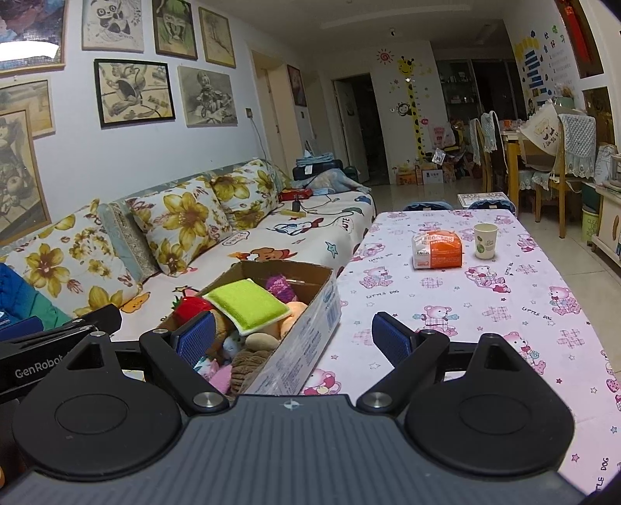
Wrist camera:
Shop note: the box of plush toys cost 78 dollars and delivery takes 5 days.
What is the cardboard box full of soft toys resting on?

the sofa

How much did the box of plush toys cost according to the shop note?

The box of plush toys cost 78 dollars.

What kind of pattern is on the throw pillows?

floral

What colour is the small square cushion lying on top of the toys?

lime green

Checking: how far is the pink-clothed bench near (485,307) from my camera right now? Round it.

Roughly 36 centimeters

